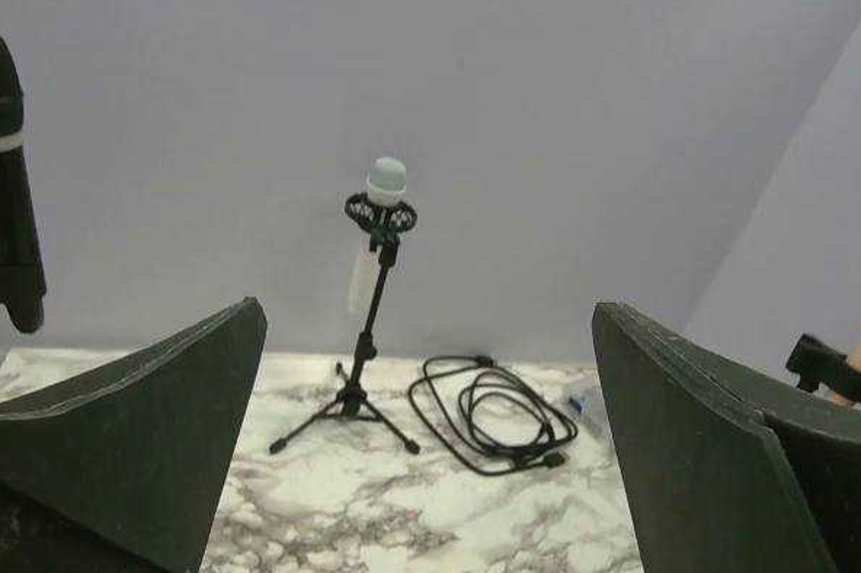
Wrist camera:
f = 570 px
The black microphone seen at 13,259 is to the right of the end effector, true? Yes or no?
no
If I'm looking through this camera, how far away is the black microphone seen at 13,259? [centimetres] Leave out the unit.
42.8
